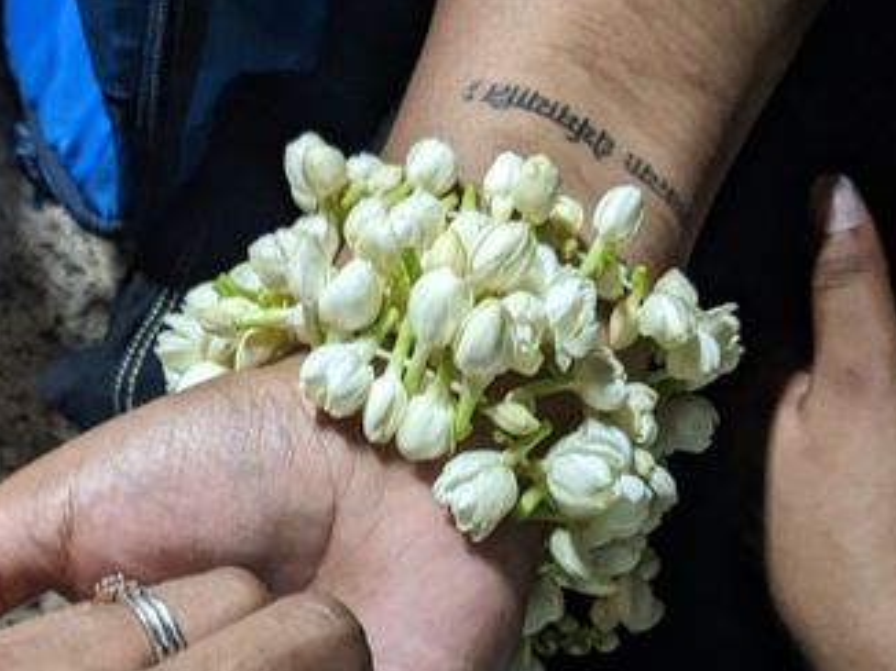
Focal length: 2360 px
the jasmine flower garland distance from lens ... 0.41 m.
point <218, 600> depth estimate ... 0.39 m.
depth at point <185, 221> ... 0.57 m.
